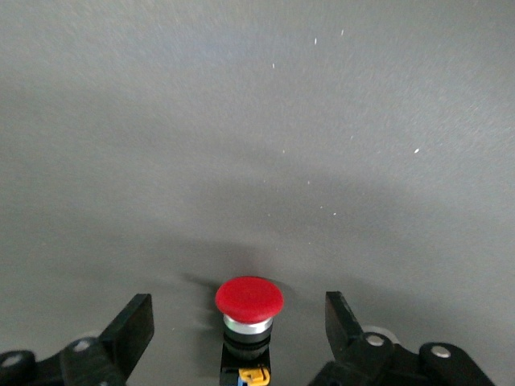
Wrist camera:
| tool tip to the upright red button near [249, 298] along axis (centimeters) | 1.3 |
